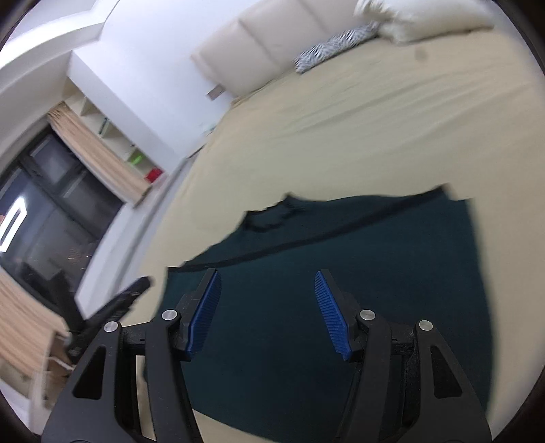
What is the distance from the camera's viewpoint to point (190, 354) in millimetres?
63

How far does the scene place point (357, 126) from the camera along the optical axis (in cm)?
36.3

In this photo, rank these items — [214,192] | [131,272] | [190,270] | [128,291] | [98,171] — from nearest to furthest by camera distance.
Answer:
1. [128,291]
2. [190,270]
3. [214,192]
4. [131,272]
5. [98,171]

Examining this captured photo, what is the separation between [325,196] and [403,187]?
0.390 ft

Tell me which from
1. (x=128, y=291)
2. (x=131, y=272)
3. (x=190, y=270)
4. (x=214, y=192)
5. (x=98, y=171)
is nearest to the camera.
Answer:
(x=128, y=291)

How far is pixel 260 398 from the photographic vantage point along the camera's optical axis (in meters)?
0.174

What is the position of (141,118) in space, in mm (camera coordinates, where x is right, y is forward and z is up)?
(-1161, 1524, 956)

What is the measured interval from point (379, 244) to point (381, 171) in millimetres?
119

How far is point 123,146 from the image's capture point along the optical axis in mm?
1897

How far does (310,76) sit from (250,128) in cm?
43.6

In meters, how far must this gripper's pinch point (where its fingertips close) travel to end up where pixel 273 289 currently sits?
0.139

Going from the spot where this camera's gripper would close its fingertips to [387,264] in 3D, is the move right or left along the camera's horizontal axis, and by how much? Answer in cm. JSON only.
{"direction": "right", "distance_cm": 12.0}

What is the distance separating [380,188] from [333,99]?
0.403 m

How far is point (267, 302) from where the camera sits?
9.98 inches

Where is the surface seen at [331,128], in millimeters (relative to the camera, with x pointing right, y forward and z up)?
(139, 415, 205)

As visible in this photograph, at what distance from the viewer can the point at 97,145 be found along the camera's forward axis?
1.708 meters

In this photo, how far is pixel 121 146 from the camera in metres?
1.892

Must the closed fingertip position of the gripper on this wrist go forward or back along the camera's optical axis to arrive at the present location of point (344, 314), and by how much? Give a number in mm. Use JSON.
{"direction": "back", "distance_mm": 50}

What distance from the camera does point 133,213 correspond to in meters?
2.031

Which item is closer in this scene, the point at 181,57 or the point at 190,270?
the point at 190,270

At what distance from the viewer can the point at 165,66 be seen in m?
1.422

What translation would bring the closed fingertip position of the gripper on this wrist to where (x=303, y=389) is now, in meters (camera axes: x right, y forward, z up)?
(0.034, 0.029, -0.126)

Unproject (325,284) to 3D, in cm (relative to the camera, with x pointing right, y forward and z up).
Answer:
(3.0, 10.3, -3.2)

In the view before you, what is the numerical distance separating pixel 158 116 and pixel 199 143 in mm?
535

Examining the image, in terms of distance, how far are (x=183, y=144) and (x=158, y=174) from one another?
522 mm

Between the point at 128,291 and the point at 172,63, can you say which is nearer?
the point at 128,291

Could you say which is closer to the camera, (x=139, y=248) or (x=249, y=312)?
(x=249, y=312)
